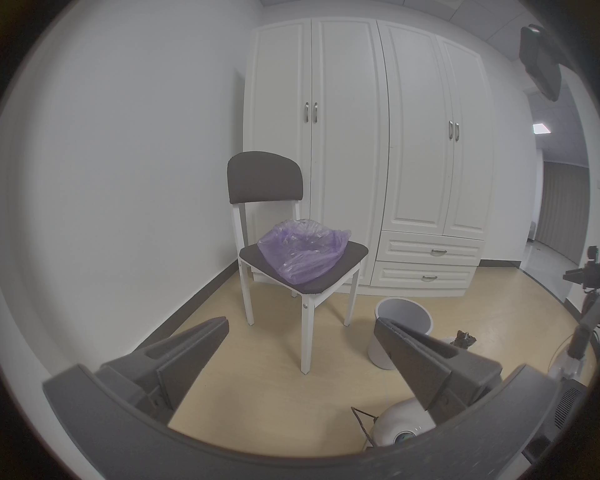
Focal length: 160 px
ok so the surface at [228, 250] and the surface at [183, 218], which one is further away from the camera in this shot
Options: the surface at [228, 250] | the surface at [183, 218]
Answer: the surface at [228, 250]
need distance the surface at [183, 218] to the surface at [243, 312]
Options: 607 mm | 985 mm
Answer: 607 mm
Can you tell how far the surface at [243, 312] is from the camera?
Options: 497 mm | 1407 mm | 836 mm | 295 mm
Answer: 836 mm
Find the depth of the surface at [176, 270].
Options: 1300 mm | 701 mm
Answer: 701 mm
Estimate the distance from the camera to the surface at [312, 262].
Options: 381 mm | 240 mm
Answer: 381 mm
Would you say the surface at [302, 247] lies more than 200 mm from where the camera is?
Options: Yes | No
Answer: Yes
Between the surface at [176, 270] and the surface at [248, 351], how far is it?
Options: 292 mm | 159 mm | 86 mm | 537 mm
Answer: 537 mm
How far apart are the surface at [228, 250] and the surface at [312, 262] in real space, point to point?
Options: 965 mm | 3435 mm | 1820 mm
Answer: 965 mm
